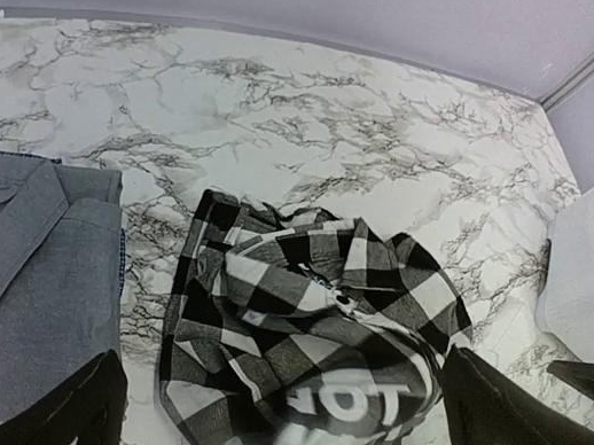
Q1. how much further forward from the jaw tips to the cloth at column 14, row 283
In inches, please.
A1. About 4.5 inches along the axis.

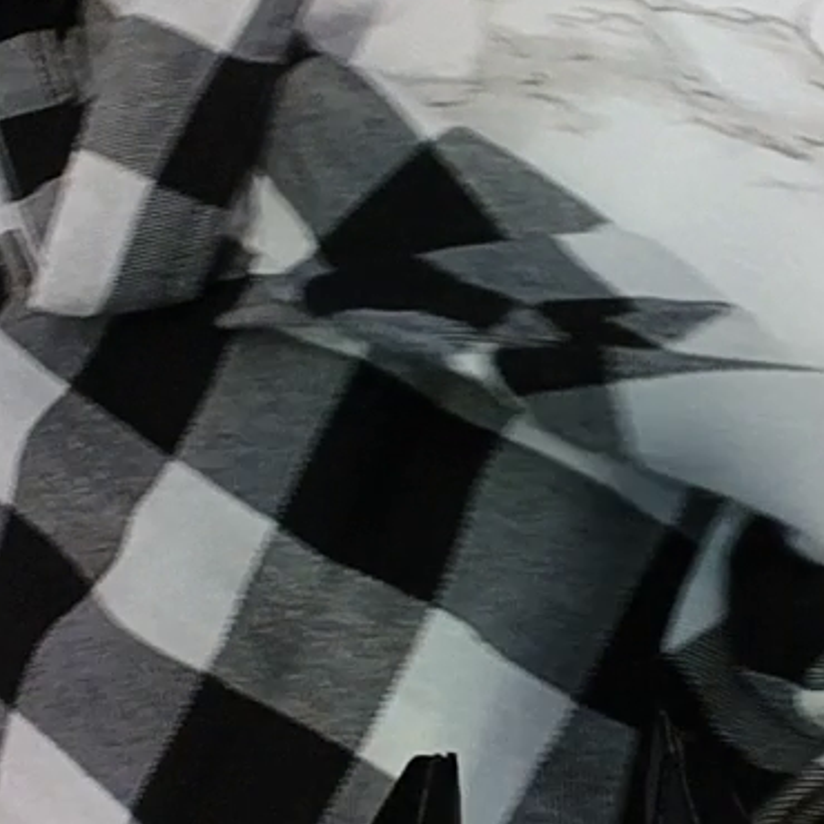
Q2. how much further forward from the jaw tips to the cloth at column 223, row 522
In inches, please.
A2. About 2.9 inches along the axis.

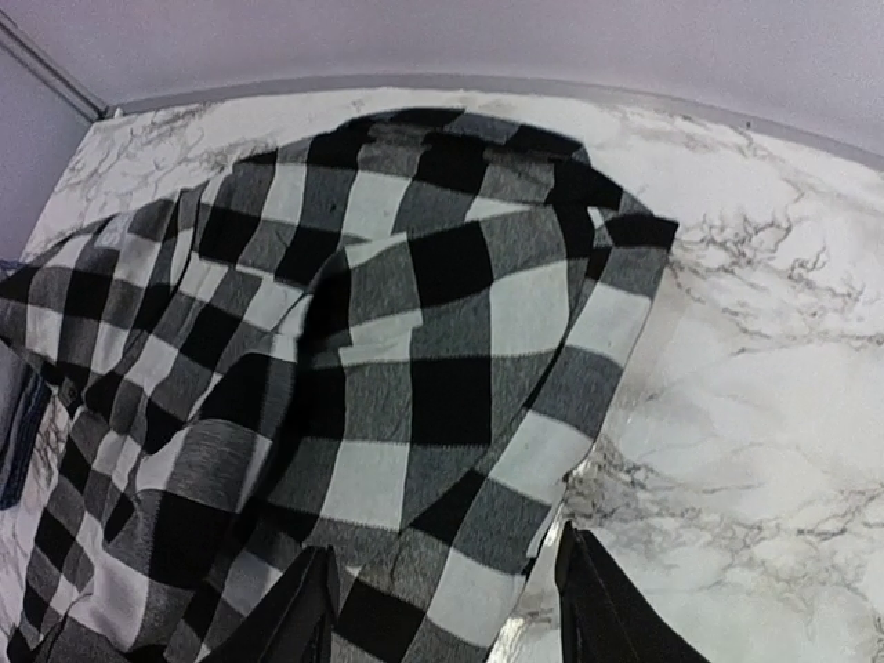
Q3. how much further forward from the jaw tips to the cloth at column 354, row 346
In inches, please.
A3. About 6.2 inches along the axis.

